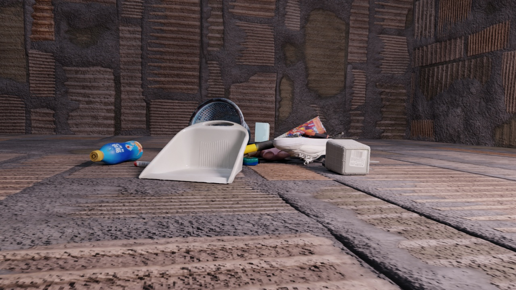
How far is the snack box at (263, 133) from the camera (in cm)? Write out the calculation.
Opposite edges: (261, 122), (261, 141)
Physical size ≈ 7.8 cm
Apparent size = 141 - 122 = 19 px
Focal length ≈ 370 px
Depth = focal length × physical size / apparent size = 370 × 7.8 / 19 = 151.9 cm
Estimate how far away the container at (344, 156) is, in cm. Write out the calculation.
Opposite edges: (325, 157), (370, 157)
Physical size ≈ 12.3 cm
Apparent size = 370 - 325 = 45 px
Depth = focal length × physical size / apparent size = 370 × 12.3 / 45 = 101.1 cm
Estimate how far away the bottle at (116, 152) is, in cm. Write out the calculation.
Opposite edges: (89, 155), (142, 150)
Physical size ≈ 16.0 cm
Apparent size = √((142 - 89)² + (155 - 150)²) = 53 px
Depth = focal length × physical size / apparent size = 370 × 16.0 / 53 = 111.7 cm
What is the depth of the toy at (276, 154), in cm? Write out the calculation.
Opposite edges: (259, 155), (287, 152)
Physical size ≈ 10.0 cm
Apparent size = √((287 - 259)² + (155 - 152)²) = 28 px
Depth = focal length × physical size / apparent size = 370 × 10.0 / 28 = 132.1 cm
